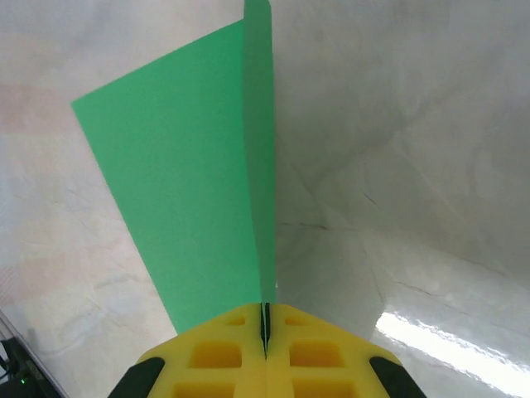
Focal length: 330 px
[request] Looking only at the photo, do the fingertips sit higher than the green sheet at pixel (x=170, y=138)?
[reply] No.
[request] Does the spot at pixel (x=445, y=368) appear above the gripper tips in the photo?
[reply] No.
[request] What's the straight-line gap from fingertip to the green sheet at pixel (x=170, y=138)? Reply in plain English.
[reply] 6.7 cm from the fingertips.
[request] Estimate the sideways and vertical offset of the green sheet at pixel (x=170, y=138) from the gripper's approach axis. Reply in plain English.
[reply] Move the gripper 3.2 cm left and 4.3 cm up.
